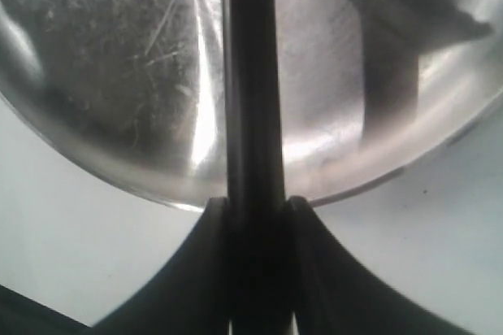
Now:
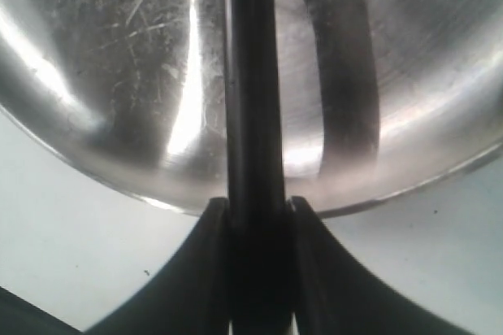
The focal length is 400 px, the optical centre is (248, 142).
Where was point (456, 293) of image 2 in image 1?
[455, 267]
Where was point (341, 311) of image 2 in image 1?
on the gripper
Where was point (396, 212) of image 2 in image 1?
[392, 197]
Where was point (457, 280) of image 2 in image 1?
[454, 254]
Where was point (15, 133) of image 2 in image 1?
[49, 159]
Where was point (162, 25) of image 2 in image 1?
[175, 53]
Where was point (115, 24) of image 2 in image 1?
[136, 56]
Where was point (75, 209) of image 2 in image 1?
[105, 224]
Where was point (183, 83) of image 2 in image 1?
[196, 100]
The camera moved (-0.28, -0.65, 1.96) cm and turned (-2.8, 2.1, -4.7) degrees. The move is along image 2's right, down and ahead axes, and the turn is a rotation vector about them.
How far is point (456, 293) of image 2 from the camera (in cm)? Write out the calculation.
Same point in image 1: (455, 267)
Lens distortion: small
With the camera's turn undone = (455, 267) rotated by (2.8, -2.1, 4.7) degrees = (424, 259)
Shift in y = 259 − 293 = -34 px
Pixels from centre = 259 − 142 = 117 px
Depth = (focal length × move down − pixels from centre × move ahead) / shift = (400 × (-0.65) − 117 × 1.96) / (-34) = (-260 − 229.32) / (-34) = -489.32 / (-34) = 14.4 cm
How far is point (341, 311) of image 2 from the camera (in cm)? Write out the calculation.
Same point in image 1: it moves with the camera, so can't triangulate
Estimated depth ≈ 6.6 cm
